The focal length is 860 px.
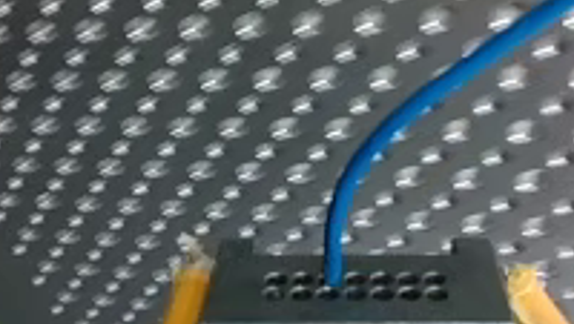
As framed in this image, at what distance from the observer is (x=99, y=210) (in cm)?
35.7

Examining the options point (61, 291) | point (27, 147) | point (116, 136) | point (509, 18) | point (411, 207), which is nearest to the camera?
point (509, 18)

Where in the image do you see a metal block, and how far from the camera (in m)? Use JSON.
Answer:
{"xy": [360, 302], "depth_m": 0.114}

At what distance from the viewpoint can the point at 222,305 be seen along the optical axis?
11.5 cm

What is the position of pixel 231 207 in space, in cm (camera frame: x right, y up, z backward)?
(-2.1, -1.7, -32.7)

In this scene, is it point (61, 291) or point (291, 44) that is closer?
point (291, 44)

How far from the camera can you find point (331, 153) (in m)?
0.293

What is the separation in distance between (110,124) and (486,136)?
0.453 feet

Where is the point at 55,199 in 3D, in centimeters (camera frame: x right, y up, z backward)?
(-9.5, -1.6, -36.5)

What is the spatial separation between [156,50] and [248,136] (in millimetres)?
42

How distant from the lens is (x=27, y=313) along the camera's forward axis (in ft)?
1.415

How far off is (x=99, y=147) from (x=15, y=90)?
0.036m

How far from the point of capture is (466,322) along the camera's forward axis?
0.359ft

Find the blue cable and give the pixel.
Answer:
(529,18)

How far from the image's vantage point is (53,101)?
1.073ft

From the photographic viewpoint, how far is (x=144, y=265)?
0.371 metres

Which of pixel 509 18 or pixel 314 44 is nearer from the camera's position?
pixel 509 18

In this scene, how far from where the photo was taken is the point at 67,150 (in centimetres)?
33.9

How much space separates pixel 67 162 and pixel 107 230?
1.36 inches
